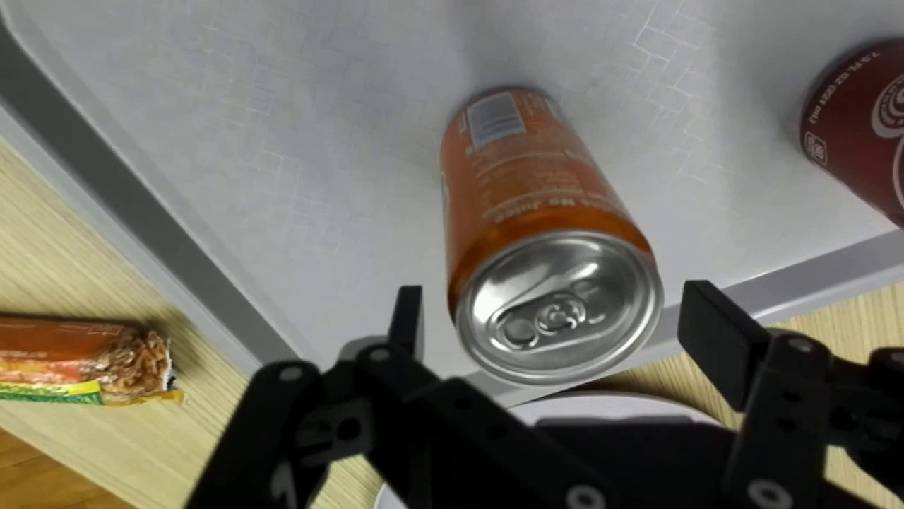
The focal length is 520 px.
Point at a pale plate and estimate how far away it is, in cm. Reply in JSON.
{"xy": [614, 406], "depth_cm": 31.5}
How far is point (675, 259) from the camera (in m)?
0.26
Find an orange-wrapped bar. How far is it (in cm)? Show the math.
Position in the image: (78, 360)
Edges: (88, 404), (93, 319)
Apparent span = sqrt((93 - 88)^2 + (404 - 319)^2) = 85 px
True span ≈ 4.2 cm
Depth = focal length * true span / apparent span = 520 * 4.2 / 85 = 25.7 cm
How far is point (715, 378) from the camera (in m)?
0.14
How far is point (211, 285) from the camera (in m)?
0.25
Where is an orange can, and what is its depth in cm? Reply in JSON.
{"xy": [533, 176], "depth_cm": 14.6}
